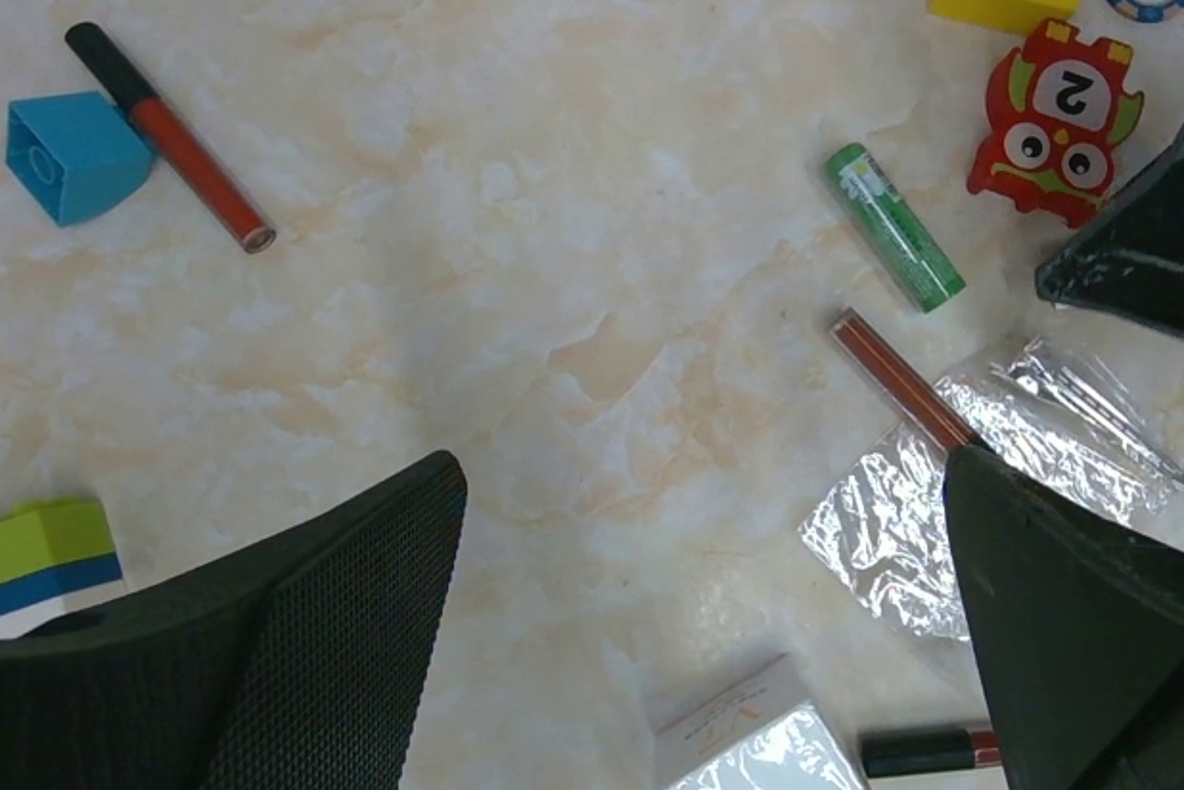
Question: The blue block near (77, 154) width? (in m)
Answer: 0.043 metres

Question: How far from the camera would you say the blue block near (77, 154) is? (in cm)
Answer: 28.3 centimetres

